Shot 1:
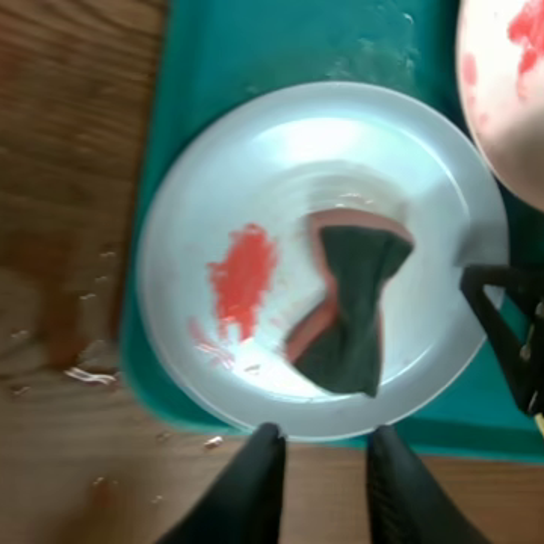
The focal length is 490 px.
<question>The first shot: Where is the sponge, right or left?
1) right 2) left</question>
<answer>1) right</answer>
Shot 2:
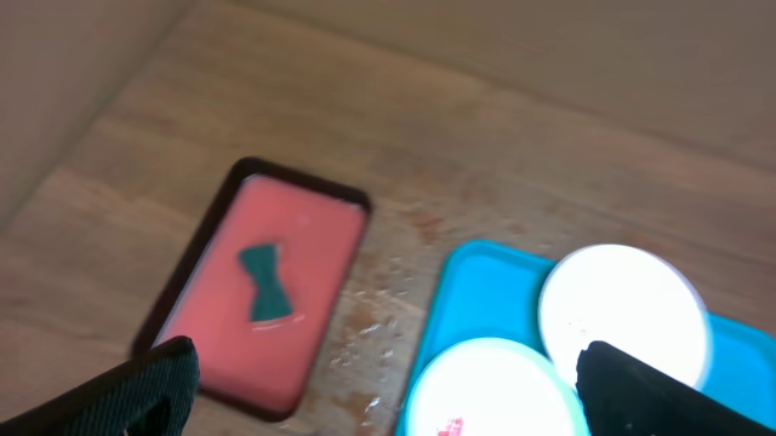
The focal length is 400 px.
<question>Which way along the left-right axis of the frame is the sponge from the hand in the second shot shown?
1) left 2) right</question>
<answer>1) left</answer>
